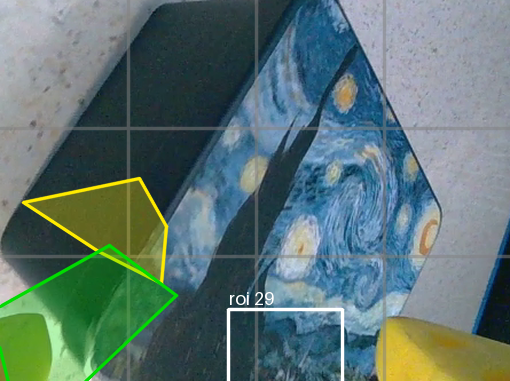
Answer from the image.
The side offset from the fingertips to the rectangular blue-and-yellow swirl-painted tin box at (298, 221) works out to 3 centimeters to the right.
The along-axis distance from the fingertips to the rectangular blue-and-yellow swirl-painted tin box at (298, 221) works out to 6 centimeters.
